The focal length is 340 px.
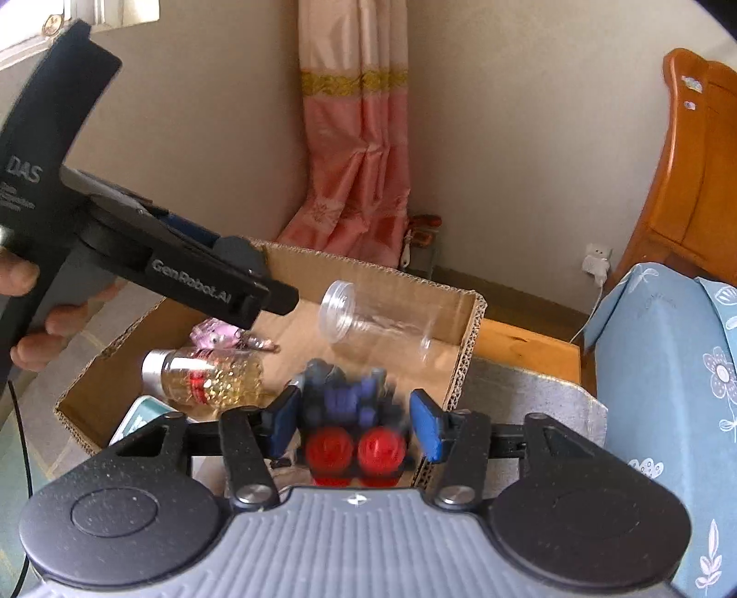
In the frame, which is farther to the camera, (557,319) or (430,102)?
(557,319)

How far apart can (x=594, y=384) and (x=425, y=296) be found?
28.95 inches

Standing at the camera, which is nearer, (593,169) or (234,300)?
(234,300)

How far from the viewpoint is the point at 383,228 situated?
2.904 ft

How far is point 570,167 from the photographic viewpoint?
0.772m

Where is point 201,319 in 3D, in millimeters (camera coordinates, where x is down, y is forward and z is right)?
(4, 319, -156)

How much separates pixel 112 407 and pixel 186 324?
0.109 meters

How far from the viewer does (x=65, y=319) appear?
12.3 cm

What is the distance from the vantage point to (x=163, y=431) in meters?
0.079

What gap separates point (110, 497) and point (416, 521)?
0.057 meters

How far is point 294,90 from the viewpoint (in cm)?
66.8

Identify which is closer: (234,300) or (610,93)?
(234,300)

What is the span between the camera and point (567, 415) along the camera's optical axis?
10.22 inches

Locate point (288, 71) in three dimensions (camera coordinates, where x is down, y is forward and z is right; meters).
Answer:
(-0.553, 0.619, -0.155)

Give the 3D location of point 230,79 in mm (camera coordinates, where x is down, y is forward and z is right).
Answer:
(-438, 492, -234)

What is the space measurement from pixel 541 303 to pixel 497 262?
0.226m

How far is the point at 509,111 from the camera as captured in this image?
0.752m

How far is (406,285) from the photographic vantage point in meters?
0.286

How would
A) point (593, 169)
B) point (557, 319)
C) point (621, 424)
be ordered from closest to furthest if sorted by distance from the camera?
point (621, 424) → point (593, 169) → point (557, 319)

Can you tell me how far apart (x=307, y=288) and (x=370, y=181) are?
0.500 m

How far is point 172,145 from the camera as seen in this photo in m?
0.446

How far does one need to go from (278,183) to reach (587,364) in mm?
960

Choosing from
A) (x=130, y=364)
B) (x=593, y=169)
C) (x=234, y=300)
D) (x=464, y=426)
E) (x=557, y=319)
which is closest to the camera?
(x=464, y=426)
